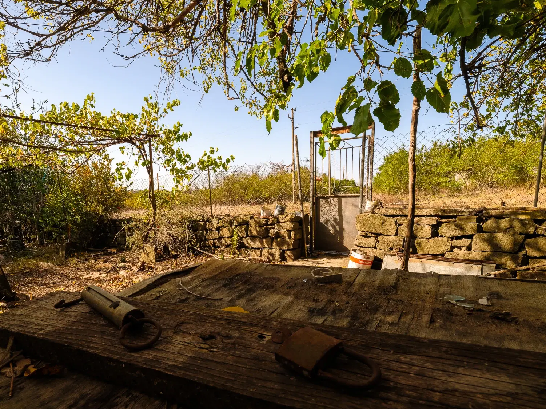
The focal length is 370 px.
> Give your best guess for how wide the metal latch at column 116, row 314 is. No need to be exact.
About 3 cm.
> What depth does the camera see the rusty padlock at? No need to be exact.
About 35 cm.
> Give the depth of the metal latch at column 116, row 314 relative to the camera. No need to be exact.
About 43 cm.
